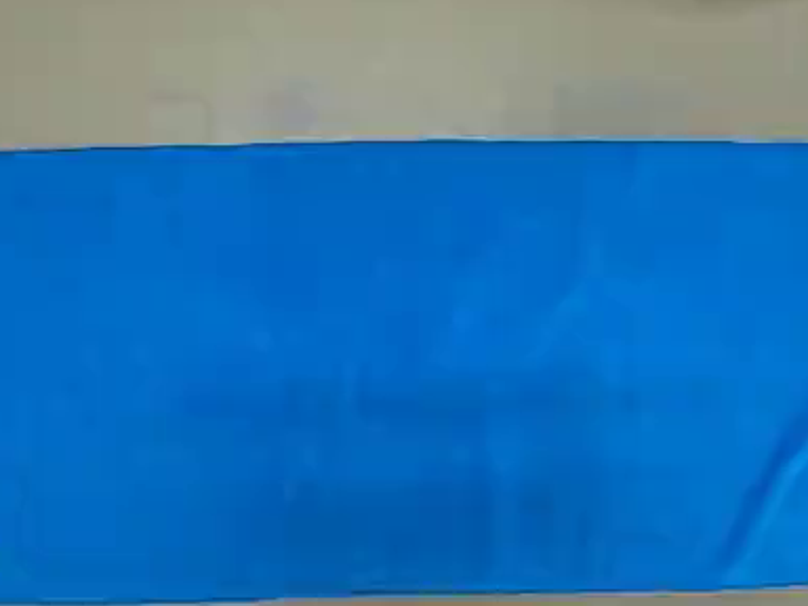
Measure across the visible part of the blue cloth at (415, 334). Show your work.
Physical size ≈ 34.0 cm
Edge pixels: (412, 143), (421, 591)
Size in the image = √((421 - 412)² + (591 - 143)²) = 448 px
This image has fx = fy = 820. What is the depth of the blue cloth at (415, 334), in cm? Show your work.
Distance from the camera = focal length × physical size / size in the image = 820 × 34.0 / 448 = 62.2 cm
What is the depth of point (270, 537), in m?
0.63
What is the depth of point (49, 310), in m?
0.59
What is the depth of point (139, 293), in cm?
59.0
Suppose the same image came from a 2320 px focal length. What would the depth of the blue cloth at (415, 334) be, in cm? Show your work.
Distance from the camera = focal length × physical size / size in the image = 2320 × 34.0 / 448 = 176.1 cm
